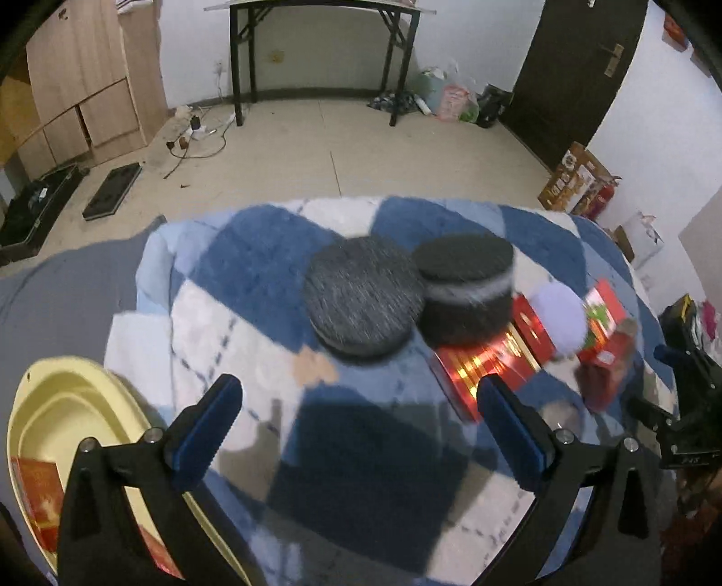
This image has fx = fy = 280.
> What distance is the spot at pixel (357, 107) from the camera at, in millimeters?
Roughly 1340 mm.
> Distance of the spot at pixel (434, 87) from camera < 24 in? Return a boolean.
False
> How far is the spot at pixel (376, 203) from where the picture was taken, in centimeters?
I'd estimate 23.9 cm.
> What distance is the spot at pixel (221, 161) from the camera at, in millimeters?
The depth is 935 mm.
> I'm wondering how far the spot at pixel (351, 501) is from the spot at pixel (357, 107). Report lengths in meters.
I'd say 1.691 m.
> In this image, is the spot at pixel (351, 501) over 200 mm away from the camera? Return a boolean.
False
